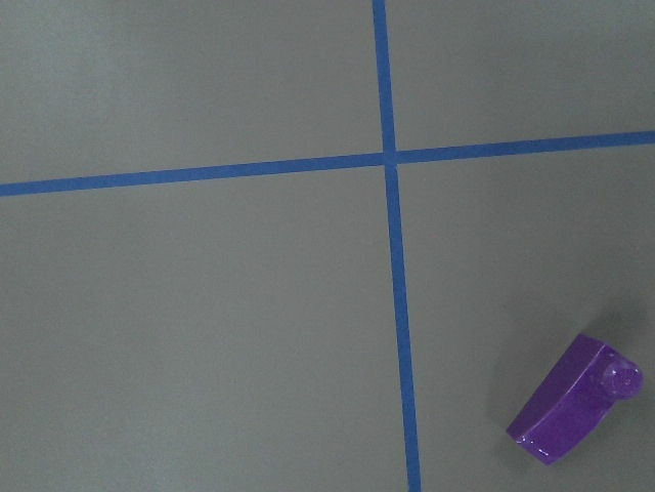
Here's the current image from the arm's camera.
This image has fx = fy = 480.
What's the distance to pixel (649, 23) from the camera position? -> The camera sees pixel (649, 23) at a depth of 14.3 inches.
Estimate depth: pixel (147, 201). -> Pixel (147, 201) has a depth from the camera of 15.0 inches.
What's the range from the camera to pixel (248, 101)? -> The camera depth at pixel (248, 101) is 14.9 inches.
What is the depth value of pixel (14, 349)? -> The z-distance from the camera to pixel (14, 349) is 15.2 inches.
depth of pixel (593, 71) -> The camera depth at pixel (593, 71) is 14.4 inches.
